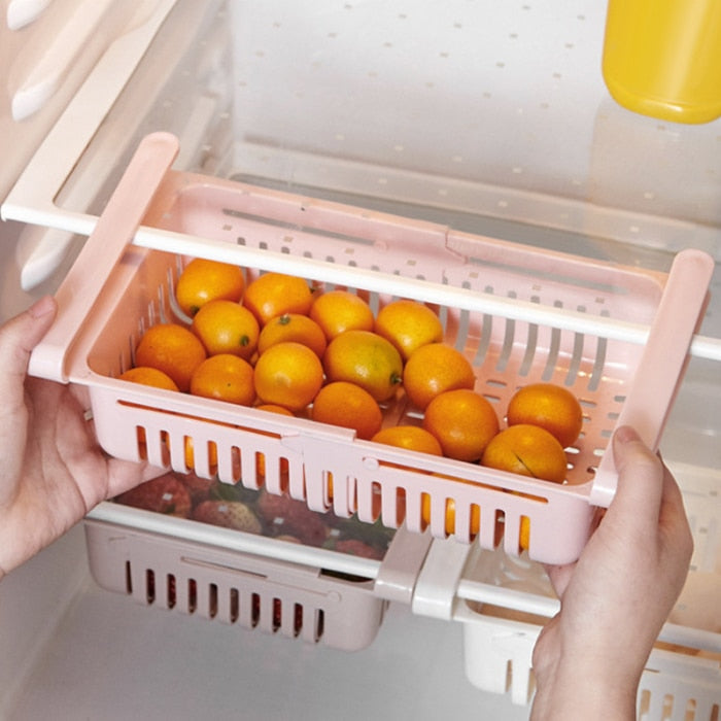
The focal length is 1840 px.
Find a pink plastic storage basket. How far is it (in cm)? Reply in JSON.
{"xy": [376, 263], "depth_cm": 84.5}
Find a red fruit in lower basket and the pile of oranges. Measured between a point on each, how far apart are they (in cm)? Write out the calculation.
Red fruit in lower basket: pixel (160, 496), depth ≈ 94.6 cm
Pile of oranges: pixel (347, 370), depth ≈ 81.1 cm
Offset across the image ≈ 11.7 cm
Depth offset = 94.6 − 81.1 = 13.5 cm
Distance = √(offset across the image² + depth offset²) = √(11.7² + 13.5²) = 17.9 cm
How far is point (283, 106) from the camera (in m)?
0.92
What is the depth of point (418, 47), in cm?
93.4
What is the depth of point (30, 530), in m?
0.87
